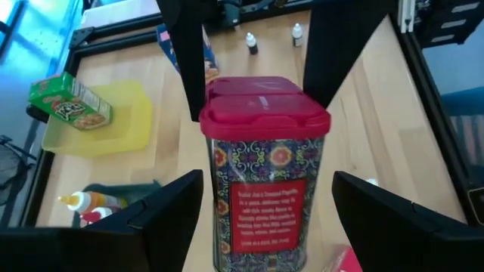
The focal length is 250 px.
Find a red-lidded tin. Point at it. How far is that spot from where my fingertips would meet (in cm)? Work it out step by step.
Where the fingertips would meet: at (266, 181), depth ≈ 11.0 cm
Red-lidded tin: at (264, 162), depth ≈ 8.6 cm
Ahead = object depth − fingertip depth = 8.6 − 11.0 = -2.4 cm
Right of the fingertips ≈ -0.3 cm
Down from the fingertips ≈ -1.1 cm
Distance = √(ahead² + right² + down²) = √((-2.4)² + (-0.3)² + (-1.1)²) = 2.7 cm
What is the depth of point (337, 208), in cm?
10.2
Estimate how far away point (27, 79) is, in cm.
204.1
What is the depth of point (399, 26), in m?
0.454
